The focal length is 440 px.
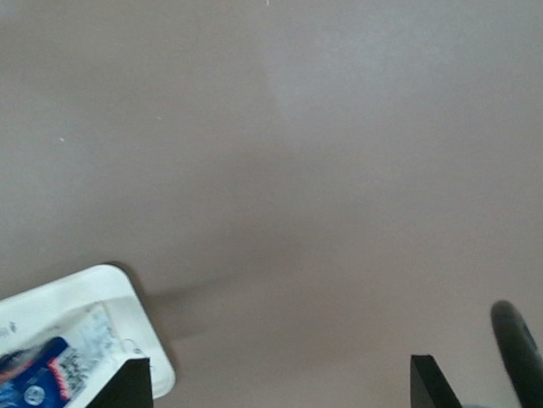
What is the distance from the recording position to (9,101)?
1.988ft

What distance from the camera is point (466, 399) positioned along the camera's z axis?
25.95 inches

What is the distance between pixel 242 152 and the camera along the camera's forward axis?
1.968 feet

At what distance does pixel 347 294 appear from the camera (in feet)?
2.078

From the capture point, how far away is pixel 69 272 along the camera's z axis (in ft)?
2.142

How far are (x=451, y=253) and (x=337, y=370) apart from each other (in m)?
0.247

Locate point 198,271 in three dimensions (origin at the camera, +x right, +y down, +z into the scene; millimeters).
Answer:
(-103, 97, 640)

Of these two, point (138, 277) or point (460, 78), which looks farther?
point (138, 277)

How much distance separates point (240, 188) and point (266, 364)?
0.272 metres

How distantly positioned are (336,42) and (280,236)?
0.888ft

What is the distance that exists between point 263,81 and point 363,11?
0.155 meters

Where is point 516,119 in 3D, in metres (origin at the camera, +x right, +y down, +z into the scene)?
(0.331, -0.114, 0.564)

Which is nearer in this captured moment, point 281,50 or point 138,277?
point 281,50

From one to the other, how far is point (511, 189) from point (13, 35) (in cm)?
69.4

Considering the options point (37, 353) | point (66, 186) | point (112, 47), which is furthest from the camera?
point (66, 186)

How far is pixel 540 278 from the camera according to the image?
609 mm

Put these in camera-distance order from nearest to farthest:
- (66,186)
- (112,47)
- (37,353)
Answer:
(37,353), (112,47), (66,186)

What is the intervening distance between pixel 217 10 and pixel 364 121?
0.237 meters

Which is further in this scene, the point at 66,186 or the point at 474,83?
the point at 66,186

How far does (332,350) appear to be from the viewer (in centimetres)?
65.5

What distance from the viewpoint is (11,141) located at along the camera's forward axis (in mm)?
617

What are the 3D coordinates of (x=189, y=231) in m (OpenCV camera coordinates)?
(-0.113, 0.039, 0.628)

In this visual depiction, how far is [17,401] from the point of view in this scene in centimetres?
46.6
